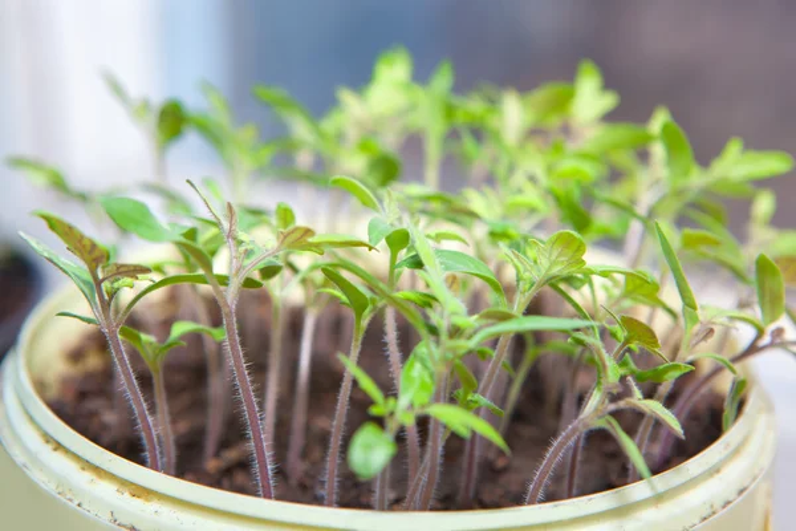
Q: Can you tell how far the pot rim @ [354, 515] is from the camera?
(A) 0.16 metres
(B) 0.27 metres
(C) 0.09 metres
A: (A) 0.16 metres
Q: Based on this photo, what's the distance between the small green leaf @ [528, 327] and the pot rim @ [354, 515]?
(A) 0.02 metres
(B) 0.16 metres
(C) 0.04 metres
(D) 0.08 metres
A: (C) 0.04 metres
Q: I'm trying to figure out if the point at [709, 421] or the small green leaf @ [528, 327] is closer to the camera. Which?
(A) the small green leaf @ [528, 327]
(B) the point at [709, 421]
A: (A) the small green leaf @ [528, 327]
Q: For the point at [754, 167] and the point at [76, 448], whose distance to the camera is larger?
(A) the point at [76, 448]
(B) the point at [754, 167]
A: (B) the point at [754, 167]
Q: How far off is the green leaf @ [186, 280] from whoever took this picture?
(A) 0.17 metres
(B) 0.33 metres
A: (A) 0.17 metres
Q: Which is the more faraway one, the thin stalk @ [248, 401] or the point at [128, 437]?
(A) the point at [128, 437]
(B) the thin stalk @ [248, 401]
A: (A) the point at [128, 437]
